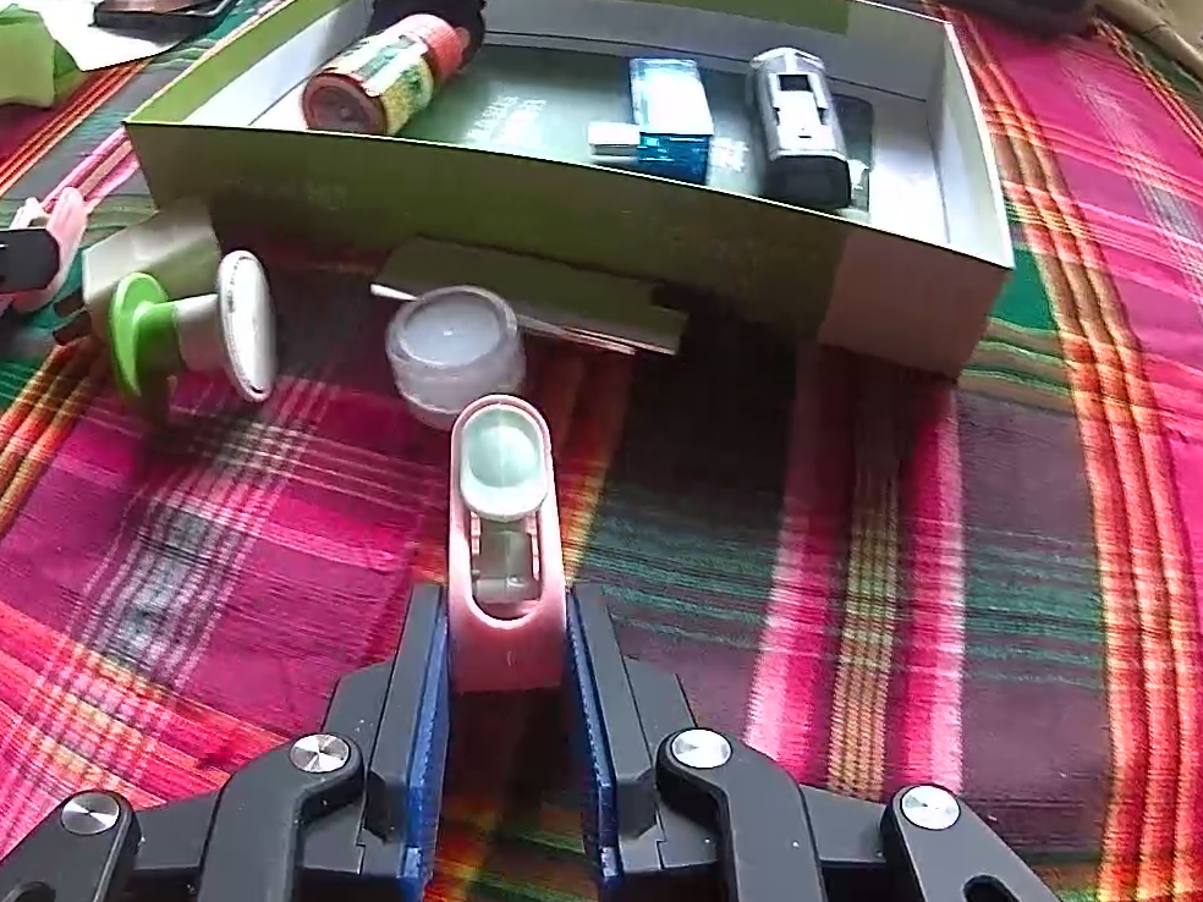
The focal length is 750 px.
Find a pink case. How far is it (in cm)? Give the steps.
Pixel: (492, 654)
Edge pixels: (449, 542), (560, 542)
Size in the image = 560 - 449 = 111 px
Physical size ≈ 1.7 cm
Distance = focal length * physical size / size in the image = 750 * 1.7 / 111 = 11.5 cm
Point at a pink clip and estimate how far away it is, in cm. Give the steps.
Pixel: (505, 544)
Edge pixels: (449, 542), (560, 542)
Size in the image = 560 - 449 = 111 px
Physical size ≈ 1.7 cm
Distance = focal length * physical size / size in the image = 750 * 1.7 / 111 = 11.5 cm
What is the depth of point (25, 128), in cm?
30.5
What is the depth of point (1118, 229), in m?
0.186
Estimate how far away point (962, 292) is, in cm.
13.6
